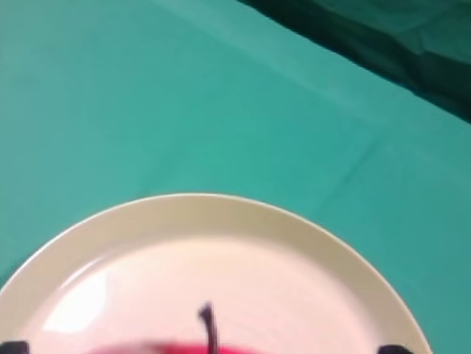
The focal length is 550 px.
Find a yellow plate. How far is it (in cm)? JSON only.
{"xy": [179, 261], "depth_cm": 27.0}
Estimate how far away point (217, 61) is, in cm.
38.0
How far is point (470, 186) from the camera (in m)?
0.327
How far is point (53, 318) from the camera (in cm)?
24.4
